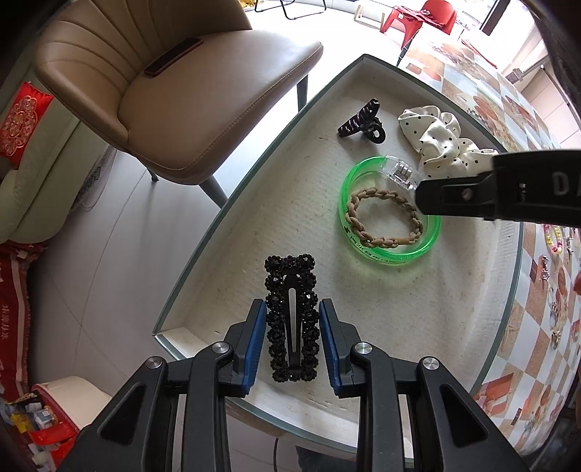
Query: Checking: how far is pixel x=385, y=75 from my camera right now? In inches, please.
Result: The camera is 6.1 in from pixel x=385, y=75.
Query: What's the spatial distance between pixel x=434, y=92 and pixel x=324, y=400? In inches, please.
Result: Somewhere around 10.9 in.
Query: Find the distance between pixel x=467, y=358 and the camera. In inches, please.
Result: Estimated at 4.9 in.
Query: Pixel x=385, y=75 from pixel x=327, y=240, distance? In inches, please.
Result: Approximately 6.9 in.
